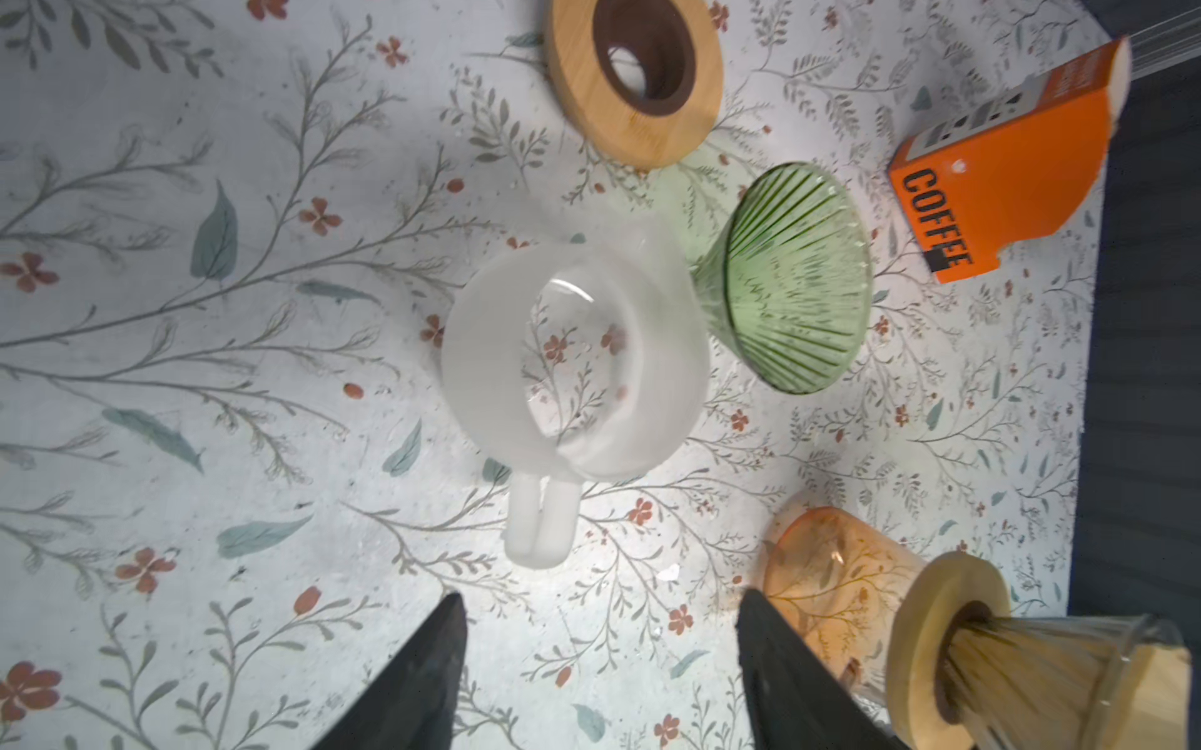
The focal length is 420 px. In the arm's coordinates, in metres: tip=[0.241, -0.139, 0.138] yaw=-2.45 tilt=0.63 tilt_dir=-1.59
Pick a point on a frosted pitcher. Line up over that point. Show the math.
Frosted pitcher: pixel (571, 363)
Going straight down, the gripper lands at: (486, 485)
Gap right in the image ~ 0.045 m
Gap up in the image ~ 0.055 m
Image right, in the arm's axes = (cos(yaw), sin(yaw)) = (cos(-2.45), sin(-2.45)) = (-0.770, -0.638)
Image up, in the arm's axes = (-sin(yaw), cos(yaw)) = (0.638, -0.770)
Move = gap right * image right + gap up * image up = 0.045 * (-0.770, -0.638) + 0.055 * (0.638, -0.770) = (0.000, -0.071) m
Target = tip + move = (0.241, -0.139) + (0.000, -0.071) = (0.241, -0.210) m
Distance to move = sqrt(0.000**2 + (-0.071)**2) = 0.071 m
Lined up to begin with (within 0.02 m)? 0.071 >= 0.02, so no
